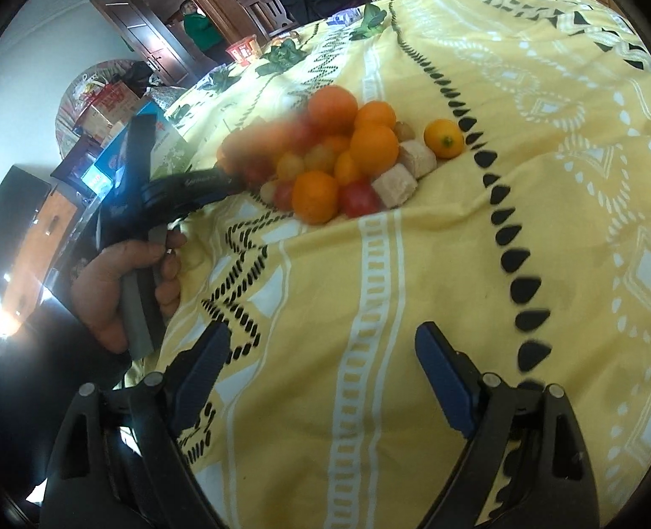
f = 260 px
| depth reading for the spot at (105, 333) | 0.147m. |
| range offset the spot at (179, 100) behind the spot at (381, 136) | 0.817m. |
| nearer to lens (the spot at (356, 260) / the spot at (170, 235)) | The spot at (356, 260). |
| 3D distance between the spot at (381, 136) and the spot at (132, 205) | 0.187m. |
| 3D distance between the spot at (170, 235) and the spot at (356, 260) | 0.163m. |
